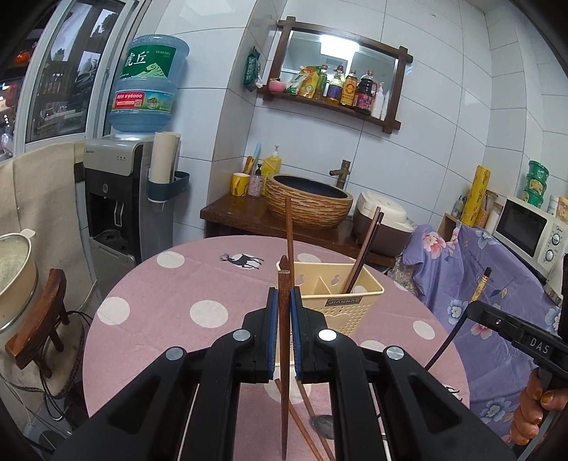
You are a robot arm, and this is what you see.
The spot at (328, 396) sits 10.2 in from the camera.
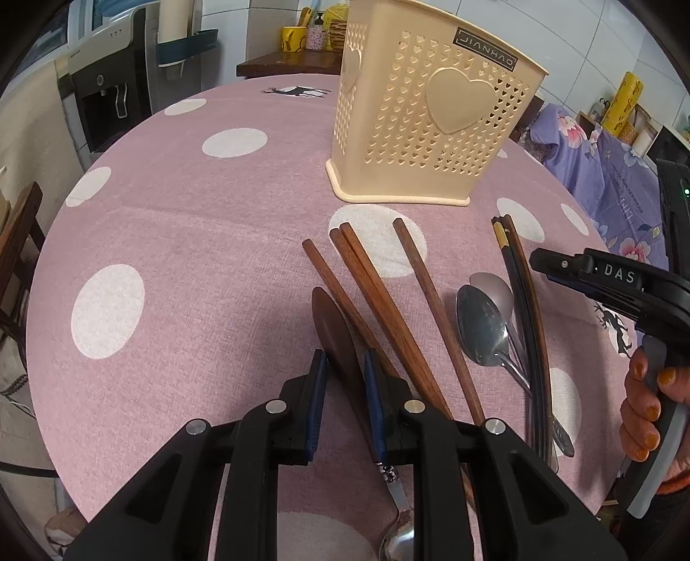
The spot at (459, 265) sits 7.2 in from the camera.
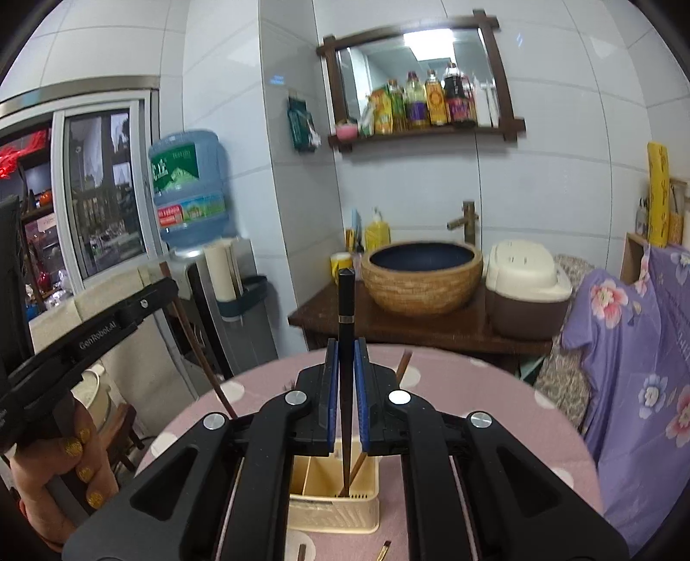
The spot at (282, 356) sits 42.5 in from the camera.
